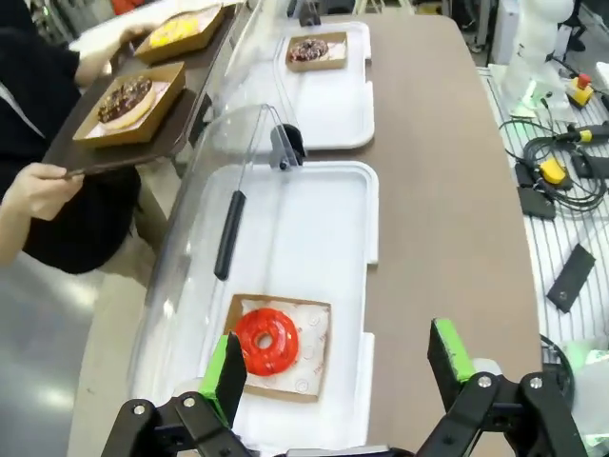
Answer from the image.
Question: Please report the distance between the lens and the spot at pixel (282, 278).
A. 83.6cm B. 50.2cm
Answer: B

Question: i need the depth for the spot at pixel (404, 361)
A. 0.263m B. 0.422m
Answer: B

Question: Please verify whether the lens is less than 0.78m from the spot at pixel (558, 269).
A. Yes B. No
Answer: A

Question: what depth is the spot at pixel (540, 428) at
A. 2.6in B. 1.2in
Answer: A

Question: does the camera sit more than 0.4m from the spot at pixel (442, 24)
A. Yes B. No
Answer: A

